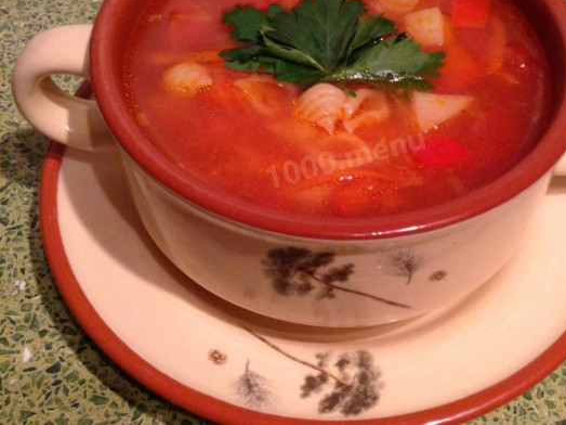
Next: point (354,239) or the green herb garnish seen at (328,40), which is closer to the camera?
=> point (354,239)
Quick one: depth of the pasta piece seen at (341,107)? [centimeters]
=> 28.4 cm
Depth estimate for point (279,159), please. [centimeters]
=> 27.4 cm
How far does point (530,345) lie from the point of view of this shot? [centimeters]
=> 28.3 cm
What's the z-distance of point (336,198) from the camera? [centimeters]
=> 26.7 cm
